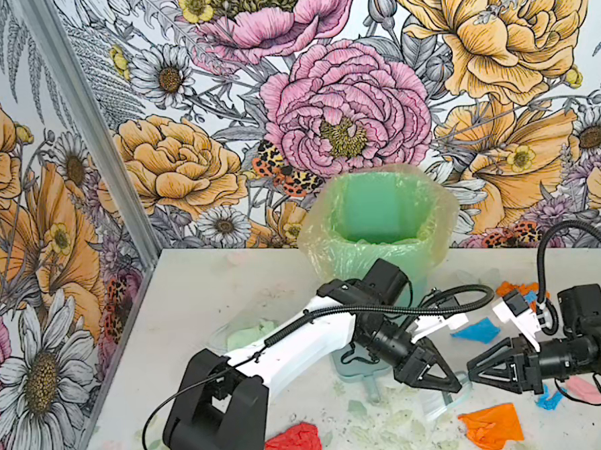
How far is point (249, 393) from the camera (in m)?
0.51
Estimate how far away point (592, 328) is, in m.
0.68
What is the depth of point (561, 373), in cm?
74.7
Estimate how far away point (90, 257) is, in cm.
100.8
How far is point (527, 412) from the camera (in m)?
0.98
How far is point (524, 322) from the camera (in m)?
0.75
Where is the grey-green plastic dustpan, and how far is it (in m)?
(354, 361), 0.781 m
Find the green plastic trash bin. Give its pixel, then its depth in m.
(405, 219), 1.092 m
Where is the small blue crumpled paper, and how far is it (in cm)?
(546, 401), 97.5 cm
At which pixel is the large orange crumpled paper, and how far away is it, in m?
(503, 290), 1.143 m
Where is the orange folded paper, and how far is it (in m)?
(491, 428), 0.913 m
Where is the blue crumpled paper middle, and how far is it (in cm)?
(483, 330), 108.2 cm
